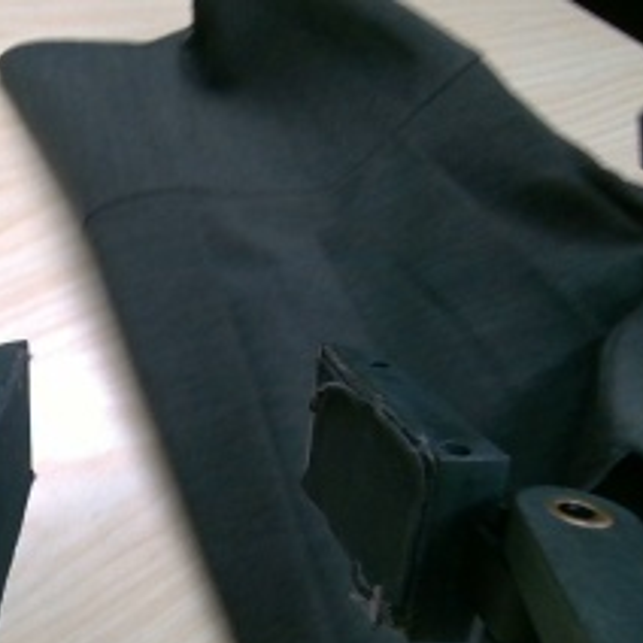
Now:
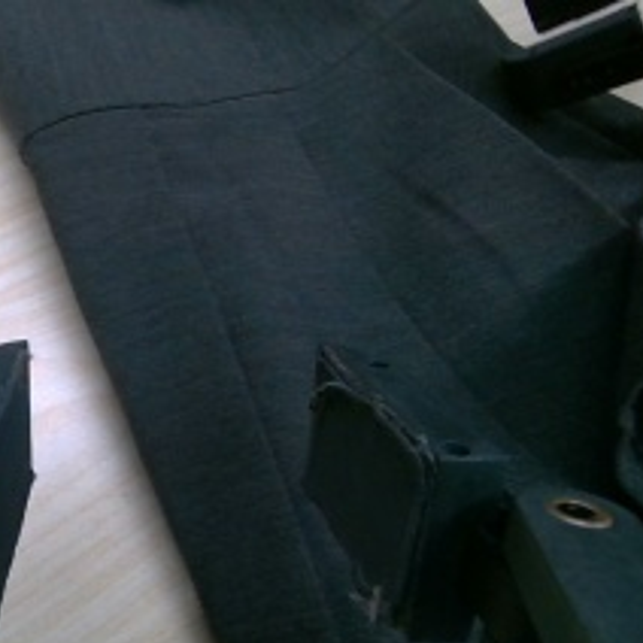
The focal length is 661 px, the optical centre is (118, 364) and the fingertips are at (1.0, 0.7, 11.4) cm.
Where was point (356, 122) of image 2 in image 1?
[372, 220]
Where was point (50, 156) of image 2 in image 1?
[109, 233]
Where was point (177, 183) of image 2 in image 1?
[220, 264]
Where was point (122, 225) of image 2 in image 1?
[172, 300]
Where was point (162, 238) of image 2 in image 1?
[206, 313]
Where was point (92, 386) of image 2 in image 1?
[143, 435]
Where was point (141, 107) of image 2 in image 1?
[188, 193]
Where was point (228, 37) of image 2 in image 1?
[265, 131]
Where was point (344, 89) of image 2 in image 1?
[363, 189]
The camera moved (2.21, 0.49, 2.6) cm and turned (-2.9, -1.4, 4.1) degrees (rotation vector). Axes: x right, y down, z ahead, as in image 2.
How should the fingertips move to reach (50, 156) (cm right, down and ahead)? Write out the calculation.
In image 1: (109, 233)
Lens distortion: small
Without the rotation = (109, 233) rotated by (2.9, 1.4, -4.1) degrees = (114, 198)
Shift in x = 114 - 50 = 64 px
Pixels from centre = 114 - 118 = -4 px
Depth = (focal length * move right - pixels from centre * move ahead) / shift = (661 * 2.21 - (-4) * 2.6) / 64 = (1460.81 - (-10.4)) / 64 = 1471.21 / 64 = 23.0 cm
Right of the camera = (x - centre x) * depth / focal length = (50 - 118) * 23.0 / 661 = -2.4 cm
Down from the camera = (y - centre y) * depth / focal length = (156 - 364) * 23.0 / 661 = -7.2 cm
Offset = (right, down, depth) - fingertips = (-2.4, -7.2, 23.0) - (1.0, 0.7, 11.4) = (-3.4, -7.9, 11.6) cm
Between the fingers? no
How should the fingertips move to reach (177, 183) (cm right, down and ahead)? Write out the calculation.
In image 1: (220, 264)
Lens distortion: small
Without the rotation = (220, 264) rotated by (2.9, 1.4, -4.1) degrees = (229, 221)
Shift in x = 229 - 177 = 52 px
Pixels from centre = 229 - 118 = 111 px
Depth = (focal length * move right - pixels from centre * move ahead) / shift = (661 * 2.21 - 111 * 2.6) / 52 = (1460.81 - 288.6) / 52 = 1172.21 / 52 = 22.5 cm
Right of the camera = (x - centre x) * depth / focal length = (177 - 118) * 22.5 / 661 = 2.0 cm
Down from the camera = (y - centre y) * depth / focal length = (183 - 364) * 22.5 / 661 = -6.2 cm
Offset = (right, down, depth) - fingertips = (2.0, -6.2, 22.5) - (1.0, 0.7, 11.4) = (1.0, -6.9, 11.1) cm
Between the fingers? no
